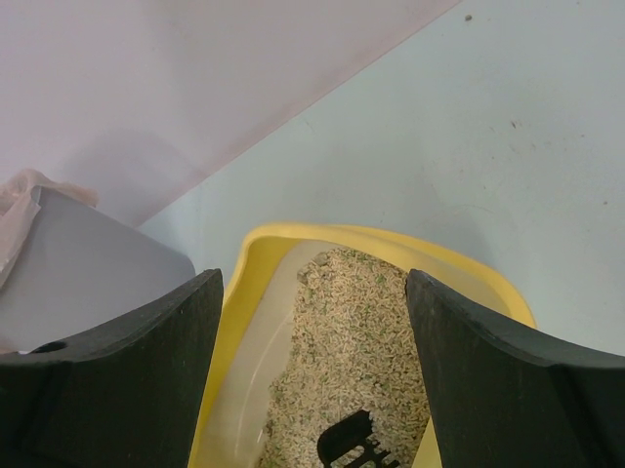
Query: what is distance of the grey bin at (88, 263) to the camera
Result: 509 mm
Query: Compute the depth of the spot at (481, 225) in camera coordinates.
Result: 398 mm
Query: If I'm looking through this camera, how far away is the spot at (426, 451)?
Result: 226 mm
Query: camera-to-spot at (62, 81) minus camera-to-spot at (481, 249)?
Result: 185 mm
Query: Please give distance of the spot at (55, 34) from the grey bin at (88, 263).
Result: 317 mm
